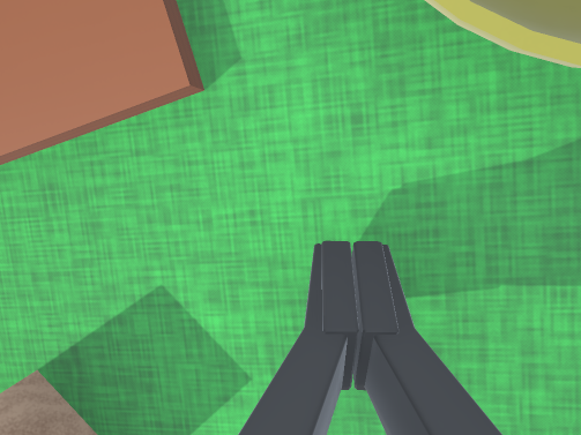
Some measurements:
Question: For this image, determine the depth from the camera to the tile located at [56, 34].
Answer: 11.3 centimetres

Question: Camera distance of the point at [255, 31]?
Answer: 10.8 centimetres

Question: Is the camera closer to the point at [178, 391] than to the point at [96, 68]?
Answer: no

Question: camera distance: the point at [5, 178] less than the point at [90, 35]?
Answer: no

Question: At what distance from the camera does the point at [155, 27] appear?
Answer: 10.5 centimetres

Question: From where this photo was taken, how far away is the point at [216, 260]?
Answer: 12.3 centimetres

